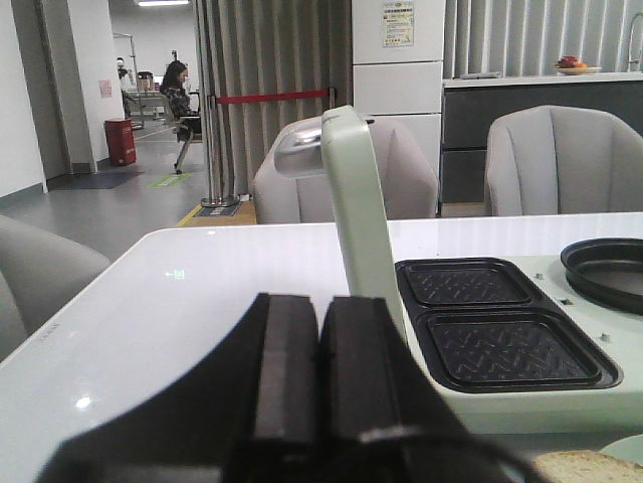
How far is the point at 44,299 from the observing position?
71.8 cm

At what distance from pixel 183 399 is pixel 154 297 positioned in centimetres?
62.5

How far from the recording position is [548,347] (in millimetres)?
403

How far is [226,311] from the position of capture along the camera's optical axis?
0.612 metres

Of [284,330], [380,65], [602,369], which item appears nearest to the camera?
[284,330]

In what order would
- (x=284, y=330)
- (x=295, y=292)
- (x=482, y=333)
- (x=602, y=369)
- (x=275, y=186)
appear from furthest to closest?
1. (x=275, y=186)
2. (x=295, y=292)
3. (x=482, y=333)
4. (x=602, y=369)
5. (x=284, y=330)

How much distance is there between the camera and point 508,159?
129.8 cm

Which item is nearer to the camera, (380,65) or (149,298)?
(149,298)

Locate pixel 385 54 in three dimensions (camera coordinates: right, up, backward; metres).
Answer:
(0.394, 1.026, -3.094)

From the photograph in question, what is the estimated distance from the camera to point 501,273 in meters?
0.540

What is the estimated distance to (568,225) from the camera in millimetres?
861

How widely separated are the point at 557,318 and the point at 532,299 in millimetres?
34

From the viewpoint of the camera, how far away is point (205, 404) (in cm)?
7.3

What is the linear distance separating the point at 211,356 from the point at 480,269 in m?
0.508

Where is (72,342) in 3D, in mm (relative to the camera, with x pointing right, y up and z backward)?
(-279, -138, -555)

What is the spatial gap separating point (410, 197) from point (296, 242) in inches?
20.80

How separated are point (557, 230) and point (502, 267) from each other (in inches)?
13.67

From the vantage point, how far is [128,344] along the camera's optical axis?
545mm

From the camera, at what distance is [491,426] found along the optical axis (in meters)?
0.349

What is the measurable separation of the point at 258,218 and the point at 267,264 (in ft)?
1.836

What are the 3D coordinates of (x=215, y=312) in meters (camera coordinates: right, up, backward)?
(-0.132, -0.115, -0.610)
